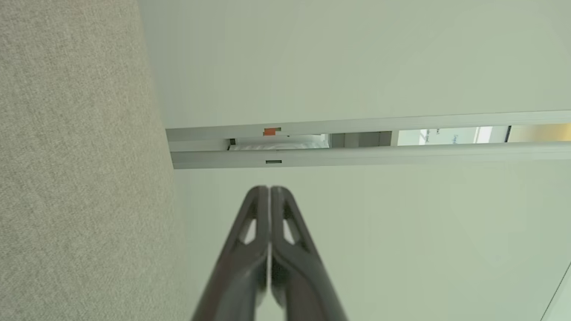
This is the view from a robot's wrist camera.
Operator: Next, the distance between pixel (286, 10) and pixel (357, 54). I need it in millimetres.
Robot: roughly 154 millimetres
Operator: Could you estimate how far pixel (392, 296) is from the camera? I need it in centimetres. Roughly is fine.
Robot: roughly 105 centimetres
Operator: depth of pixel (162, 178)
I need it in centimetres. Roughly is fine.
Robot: roughly 40 centimetres
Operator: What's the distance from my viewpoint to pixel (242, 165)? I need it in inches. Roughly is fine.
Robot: roughly 32 inches
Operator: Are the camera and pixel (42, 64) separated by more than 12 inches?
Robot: no
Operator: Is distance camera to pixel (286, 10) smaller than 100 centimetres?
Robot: yes
